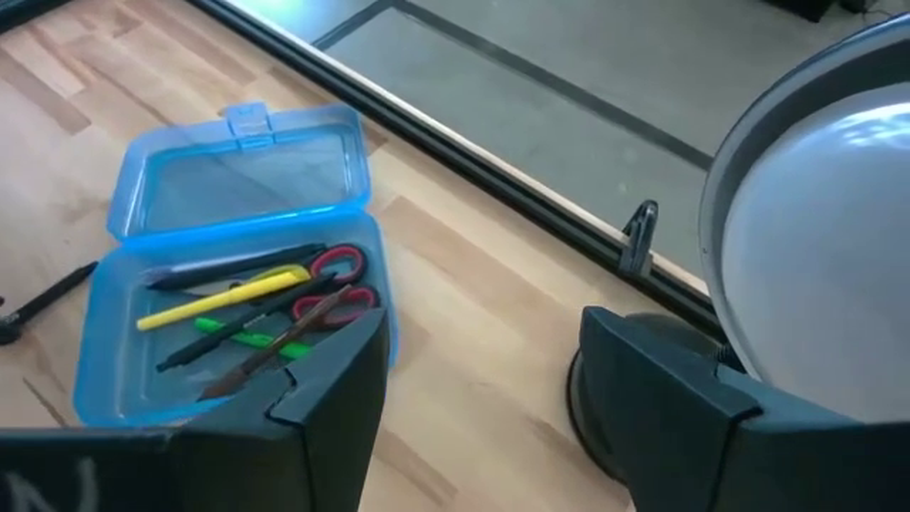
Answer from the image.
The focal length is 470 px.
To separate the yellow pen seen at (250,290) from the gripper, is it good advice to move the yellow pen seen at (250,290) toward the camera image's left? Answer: yes
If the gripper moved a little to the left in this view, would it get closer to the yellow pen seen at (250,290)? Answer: yes
